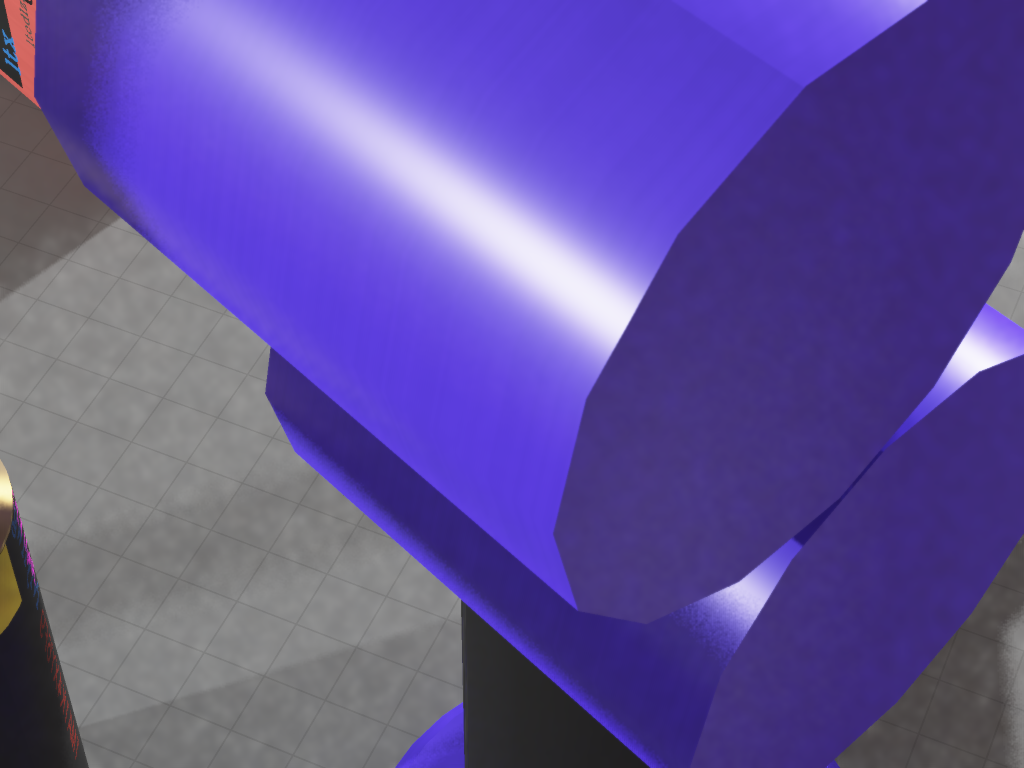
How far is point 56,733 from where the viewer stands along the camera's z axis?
0.461m

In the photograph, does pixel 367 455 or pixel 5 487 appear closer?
pixel 367 455

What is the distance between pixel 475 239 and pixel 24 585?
22.2 centimetres

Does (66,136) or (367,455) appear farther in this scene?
(367,455)

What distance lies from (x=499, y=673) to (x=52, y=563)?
22.4cm

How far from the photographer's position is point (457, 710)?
50.1 centimetres

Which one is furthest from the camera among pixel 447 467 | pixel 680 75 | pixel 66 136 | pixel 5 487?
pixel 5 487

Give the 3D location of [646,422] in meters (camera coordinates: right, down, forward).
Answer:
(0.014, 0.004, 0.237)

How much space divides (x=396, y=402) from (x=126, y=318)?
38.7 cm

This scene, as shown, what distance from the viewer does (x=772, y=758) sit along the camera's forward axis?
338mm

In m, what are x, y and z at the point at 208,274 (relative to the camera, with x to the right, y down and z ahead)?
(-0.038, -0.014, 0.277)

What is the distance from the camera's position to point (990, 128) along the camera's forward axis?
0.258 metres

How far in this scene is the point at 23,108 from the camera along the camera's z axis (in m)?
0.679

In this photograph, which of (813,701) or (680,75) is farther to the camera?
(813,701)

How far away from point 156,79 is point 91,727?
0.308 metres

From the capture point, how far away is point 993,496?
34.2 centimetres

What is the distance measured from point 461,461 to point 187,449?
1.171ft

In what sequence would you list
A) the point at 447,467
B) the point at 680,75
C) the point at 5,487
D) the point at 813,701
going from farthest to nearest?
the point at 5,487
the point at 813,701
the point at 447,467
the point at 680,75

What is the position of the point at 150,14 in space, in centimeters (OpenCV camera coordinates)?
(-4.2, -4.3, 25.7)

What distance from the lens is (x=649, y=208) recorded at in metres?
0.219

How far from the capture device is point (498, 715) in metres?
0.387

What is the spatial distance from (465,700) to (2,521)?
0.093 meters

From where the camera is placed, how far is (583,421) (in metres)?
0.226
